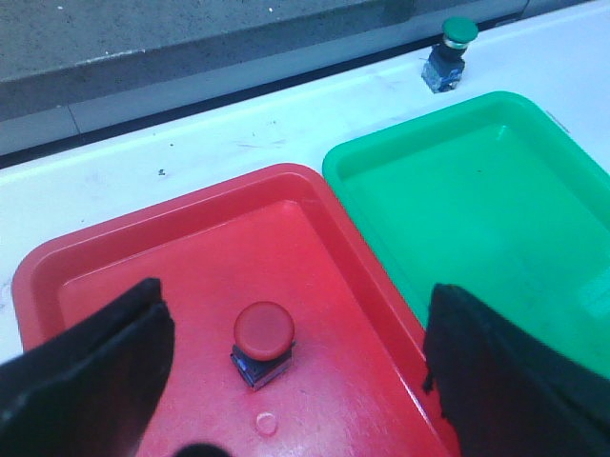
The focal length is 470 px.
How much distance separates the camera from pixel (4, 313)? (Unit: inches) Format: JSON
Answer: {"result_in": 14.1}
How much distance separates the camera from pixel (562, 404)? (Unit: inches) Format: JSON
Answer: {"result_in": 2.7}
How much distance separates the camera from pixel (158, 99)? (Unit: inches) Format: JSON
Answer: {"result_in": 18.4}
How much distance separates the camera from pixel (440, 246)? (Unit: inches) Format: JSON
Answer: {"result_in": 17.0}
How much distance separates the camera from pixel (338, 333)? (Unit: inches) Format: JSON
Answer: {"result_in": 14.6}
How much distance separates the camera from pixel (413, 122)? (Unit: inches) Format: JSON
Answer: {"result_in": 18.8}
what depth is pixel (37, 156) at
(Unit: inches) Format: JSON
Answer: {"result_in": 17.6}
